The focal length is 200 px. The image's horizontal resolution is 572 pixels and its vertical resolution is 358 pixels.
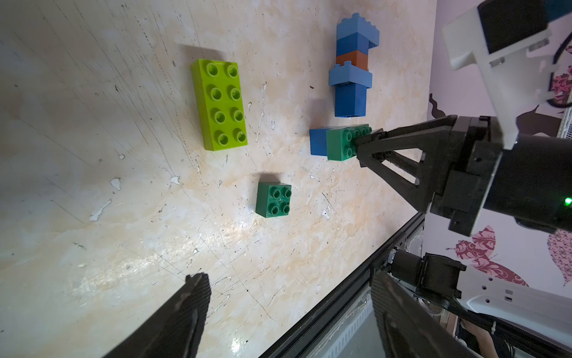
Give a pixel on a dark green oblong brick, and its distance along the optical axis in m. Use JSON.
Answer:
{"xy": [344, 142], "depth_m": 0.211}

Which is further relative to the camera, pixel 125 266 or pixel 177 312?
pixel 125 266

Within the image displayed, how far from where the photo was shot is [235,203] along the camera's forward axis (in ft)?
0.65

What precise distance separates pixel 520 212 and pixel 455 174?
51 mm

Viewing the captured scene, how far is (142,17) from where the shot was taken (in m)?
0.13

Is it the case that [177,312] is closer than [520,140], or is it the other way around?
[177,312]

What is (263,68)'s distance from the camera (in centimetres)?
20.2

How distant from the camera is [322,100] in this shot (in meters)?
0.27

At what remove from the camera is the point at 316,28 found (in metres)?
0.25

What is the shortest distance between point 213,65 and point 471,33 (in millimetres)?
175

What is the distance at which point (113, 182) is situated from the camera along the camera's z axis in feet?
0.43

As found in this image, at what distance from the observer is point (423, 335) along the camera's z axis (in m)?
0.06

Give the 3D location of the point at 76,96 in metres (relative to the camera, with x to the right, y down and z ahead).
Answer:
(-0.124, -0.041, 0.117)

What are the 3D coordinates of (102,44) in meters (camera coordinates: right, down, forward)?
(-0.114, -0.073, 0.122)

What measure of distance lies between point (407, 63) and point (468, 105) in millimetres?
289

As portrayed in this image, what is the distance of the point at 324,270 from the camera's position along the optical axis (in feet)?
1.04

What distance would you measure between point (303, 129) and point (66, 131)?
203 mm

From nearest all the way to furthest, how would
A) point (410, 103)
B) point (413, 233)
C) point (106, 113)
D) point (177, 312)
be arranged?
1. point (177, 312)
2. point (106, 113)
3. point (410, 103)
4. point (413, 233)
